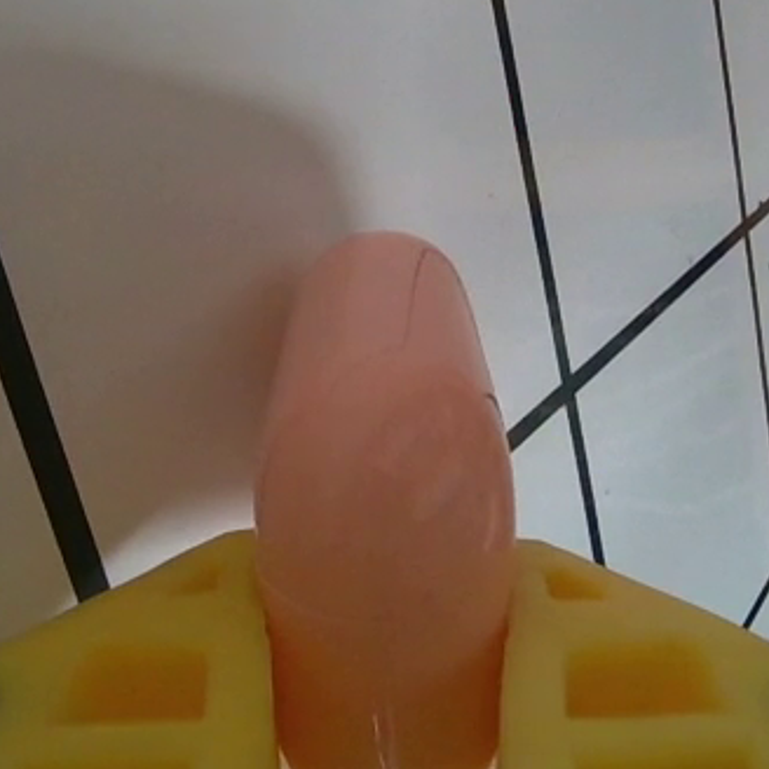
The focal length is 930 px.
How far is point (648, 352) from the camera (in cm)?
20.1
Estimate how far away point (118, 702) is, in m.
0.069
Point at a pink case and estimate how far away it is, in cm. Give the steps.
Position in the image: (388, 486)
Endpoints: (256, 521), (514, 521)
Span in the image = 514 - 256 = 258 px
Actual span: about 2.0 cm
Distance from the camera = focal length * actual span / span in the image = 930 * 2.0 / 258 = 7.2 cm
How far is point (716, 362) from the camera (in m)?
0.229
